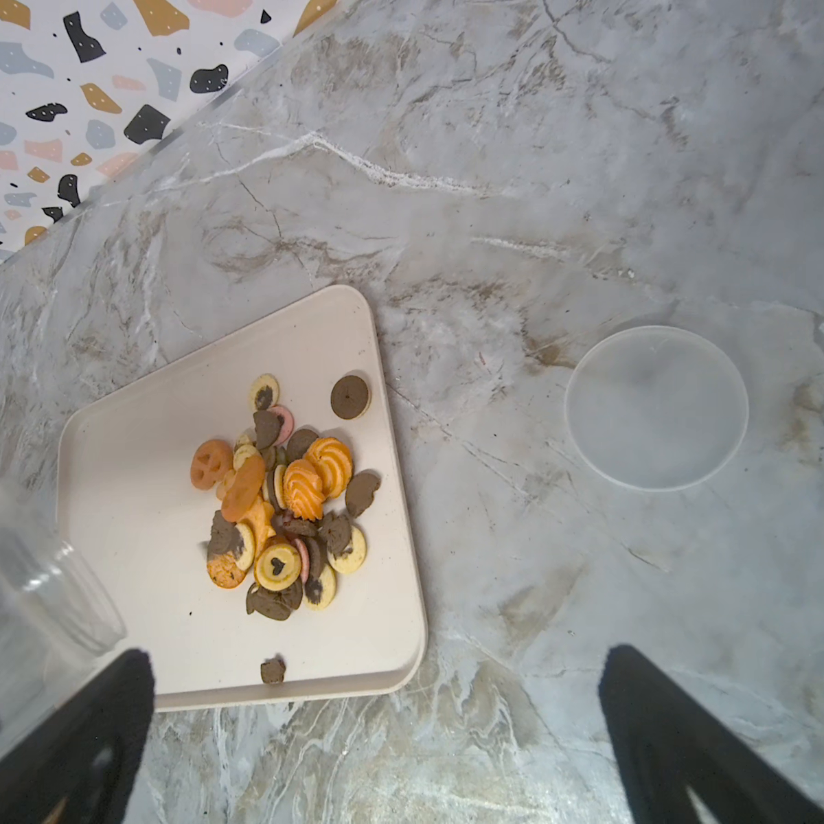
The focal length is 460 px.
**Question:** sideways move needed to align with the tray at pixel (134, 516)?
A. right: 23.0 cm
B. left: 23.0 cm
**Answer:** B. left: 23.0 cm

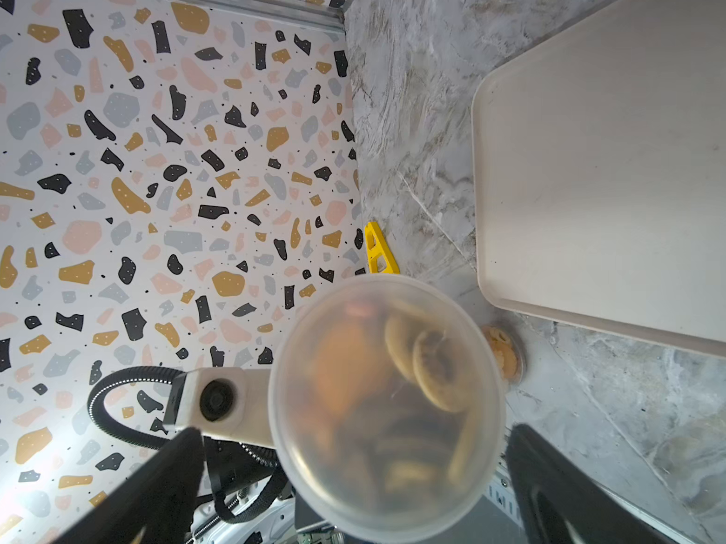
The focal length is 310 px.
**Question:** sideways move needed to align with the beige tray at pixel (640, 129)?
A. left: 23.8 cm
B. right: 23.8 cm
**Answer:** B. right: 23.8 cm

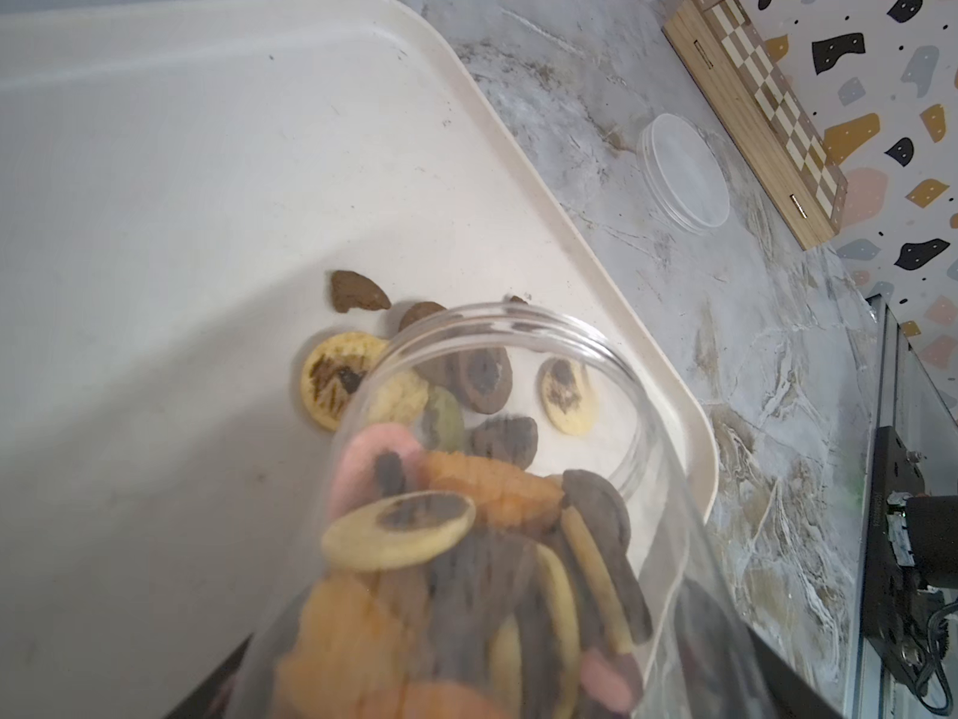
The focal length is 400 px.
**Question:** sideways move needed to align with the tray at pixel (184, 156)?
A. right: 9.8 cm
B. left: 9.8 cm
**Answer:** B. left: 9.8 cm

